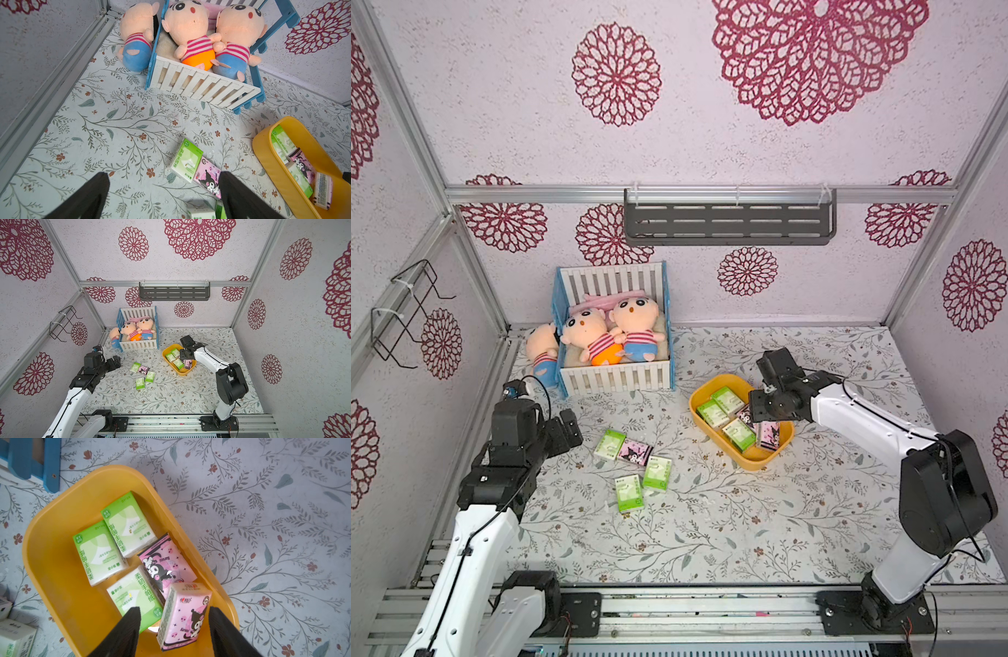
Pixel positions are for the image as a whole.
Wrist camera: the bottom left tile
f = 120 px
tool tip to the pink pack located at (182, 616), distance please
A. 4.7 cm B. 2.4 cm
A. 4.7 cm
